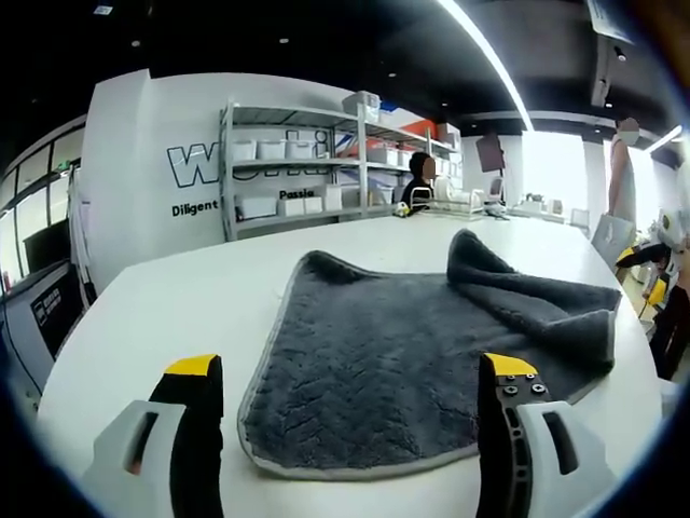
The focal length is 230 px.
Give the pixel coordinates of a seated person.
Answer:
[415,183]

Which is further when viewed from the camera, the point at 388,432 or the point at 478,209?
the point at 478,209

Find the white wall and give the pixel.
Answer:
(151, 140)

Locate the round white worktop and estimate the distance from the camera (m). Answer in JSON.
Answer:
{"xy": [162, 302], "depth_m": 0.322}

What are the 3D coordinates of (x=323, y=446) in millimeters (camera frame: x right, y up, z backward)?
(-15, -120, -109)

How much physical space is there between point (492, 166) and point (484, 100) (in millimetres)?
3210

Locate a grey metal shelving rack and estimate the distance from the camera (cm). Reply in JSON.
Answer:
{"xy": [291, 162], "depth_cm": 211.8}

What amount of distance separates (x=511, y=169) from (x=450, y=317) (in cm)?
669.4

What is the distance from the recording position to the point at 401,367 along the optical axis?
0.18 m

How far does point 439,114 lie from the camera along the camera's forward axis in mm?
4363

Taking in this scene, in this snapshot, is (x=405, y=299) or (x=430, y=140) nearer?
(x=405, y=299)

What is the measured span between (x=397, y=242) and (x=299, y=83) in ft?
10.21

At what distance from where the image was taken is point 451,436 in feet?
0.34

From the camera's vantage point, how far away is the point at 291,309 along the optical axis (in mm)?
275

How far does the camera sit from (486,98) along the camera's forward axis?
3.23 m

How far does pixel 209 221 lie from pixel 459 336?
102.47 inches

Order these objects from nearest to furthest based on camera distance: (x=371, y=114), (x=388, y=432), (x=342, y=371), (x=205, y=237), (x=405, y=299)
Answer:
1. (x=388, y=432)
2. (x=342, y=371)
3. (x=405, y=299)
4. (x=205, y=237)
5. (x=371, y=114)

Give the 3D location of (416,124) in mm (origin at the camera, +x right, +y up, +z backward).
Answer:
(1534, 2973, -4270)

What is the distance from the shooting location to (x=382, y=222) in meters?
1.15

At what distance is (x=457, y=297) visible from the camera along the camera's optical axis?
0.986 feet

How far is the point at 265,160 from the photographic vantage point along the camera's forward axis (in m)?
1.93
